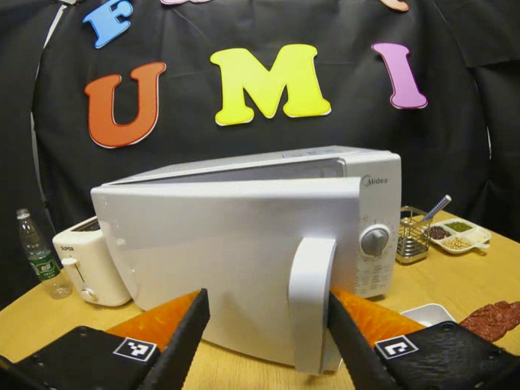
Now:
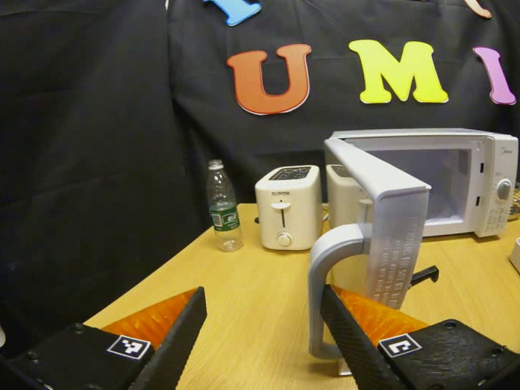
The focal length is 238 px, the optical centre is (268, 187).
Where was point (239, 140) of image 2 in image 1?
[93, 178]
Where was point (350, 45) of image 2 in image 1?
[212, 57]
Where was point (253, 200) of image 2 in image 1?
hidden
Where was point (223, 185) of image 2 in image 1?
[32, 234]
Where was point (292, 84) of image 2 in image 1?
[141, 110]
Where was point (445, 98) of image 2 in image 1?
[327, 109]
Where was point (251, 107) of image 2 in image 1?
[101, 140]
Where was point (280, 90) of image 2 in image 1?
[129, 118]
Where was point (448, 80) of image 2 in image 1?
[332, 87]
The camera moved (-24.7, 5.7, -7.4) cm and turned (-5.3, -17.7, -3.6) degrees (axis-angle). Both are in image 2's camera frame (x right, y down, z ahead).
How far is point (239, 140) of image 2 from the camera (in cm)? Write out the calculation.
Same point in image 1: (93, 178)
Lens distortion: too large to triangulate
Depth by eye ≈ 81.5 cm
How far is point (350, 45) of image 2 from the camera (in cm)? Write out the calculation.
Same point in image 1: (212, 57)
Lens distortion: too large to triangulate
Depth by eye ≈ 66.9 cm
